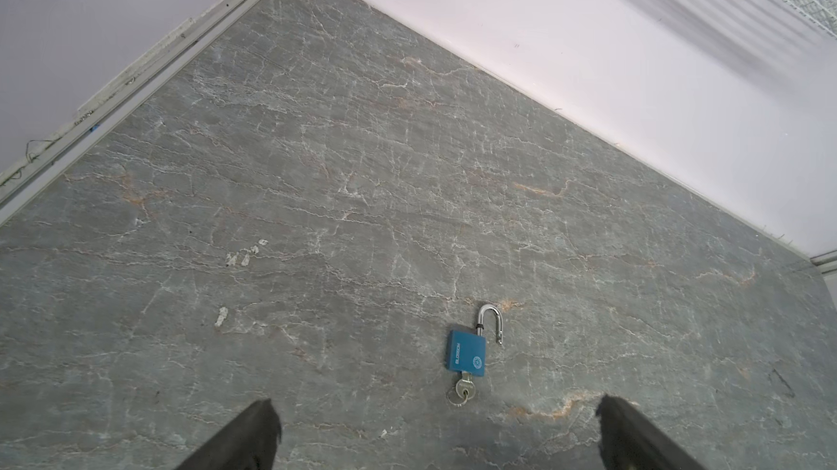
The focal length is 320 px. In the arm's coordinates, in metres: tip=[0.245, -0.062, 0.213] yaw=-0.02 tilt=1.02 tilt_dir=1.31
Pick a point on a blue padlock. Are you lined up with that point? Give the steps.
Blue padlock: at (465, 354)
Spot straight below the gripper: (334, 429)
Error right in the picture ≈ 0.112 m
Error up in the picture ≈ 0.058 m
Picture right, in the arm's axes = (cos(yaw), sin(yaw)) = (cos(-0.02), sin(-0.02)) = (1.000, -0.020)
Picture up, in the arm's axes = (-sin(yaw), cos(yaw)) = (0.020, 1.000)
Move = error right · picture right + error up · picture up = 0.112 · (1.000, -0.020) + 0.058 · (0.020, 1.000) = (0.113, 0.056) m
Target = tip + move = (0.245, -0.062) + (0.113, 0.056) = (0.358, -0.006) m
Length of the move = √(0.113² + 0.056²) = 0.126 m
Lined up (within 0.02 m)? 0.126 ≥ 0.02, so no
